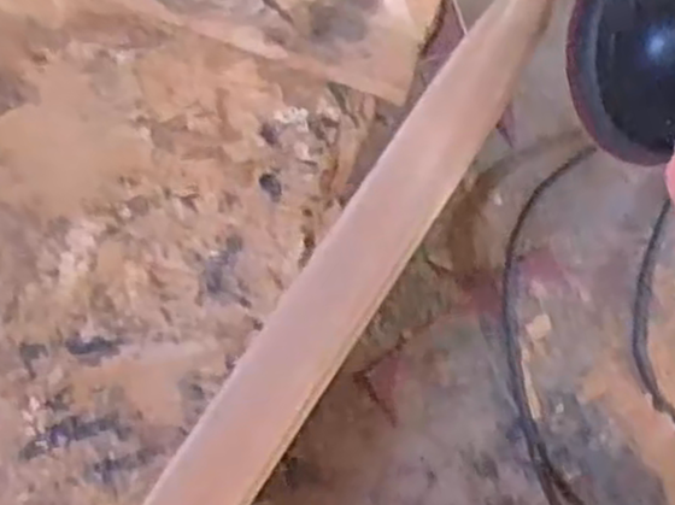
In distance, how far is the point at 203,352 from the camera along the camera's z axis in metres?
0.450

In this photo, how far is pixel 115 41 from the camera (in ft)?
1.450

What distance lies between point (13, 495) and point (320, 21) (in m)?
0.269

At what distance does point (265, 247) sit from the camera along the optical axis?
1.464ft

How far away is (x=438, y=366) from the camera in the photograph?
0.609 metres

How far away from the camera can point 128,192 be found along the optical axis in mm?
450

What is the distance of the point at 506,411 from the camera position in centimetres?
60.8

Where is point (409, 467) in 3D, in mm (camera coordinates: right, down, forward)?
(47, 140, 618)

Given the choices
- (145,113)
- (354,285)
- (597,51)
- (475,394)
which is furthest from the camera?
(475,394)

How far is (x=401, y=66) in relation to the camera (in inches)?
16.85

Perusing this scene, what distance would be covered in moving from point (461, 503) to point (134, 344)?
0.268m

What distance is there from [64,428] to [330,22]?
229mm

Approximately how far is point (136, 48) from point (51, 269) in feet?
0.363

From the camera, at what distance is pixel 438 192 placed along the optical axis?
0.388 metres

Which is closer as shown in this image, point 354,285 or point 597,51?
point 597,51

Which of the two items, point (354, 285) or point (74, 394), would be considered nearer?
point (354, 285)

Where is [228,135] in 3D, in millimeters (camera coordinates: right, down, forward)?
(-51, -54, 445)

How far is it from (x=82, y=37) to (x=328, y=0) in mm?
115

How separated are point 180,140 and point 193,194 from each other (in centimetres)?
2.6

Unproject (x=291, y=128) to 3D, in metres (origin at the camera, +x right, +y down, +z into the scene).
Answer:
(-0.021, -0.057, 0.443)

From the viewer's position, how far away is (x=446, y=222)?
600 mm

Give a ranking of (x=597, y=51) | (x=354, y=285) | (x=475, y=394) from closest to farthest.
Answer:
(x=597, y=51) → (x=354, y=285) → (x=475, y=394)
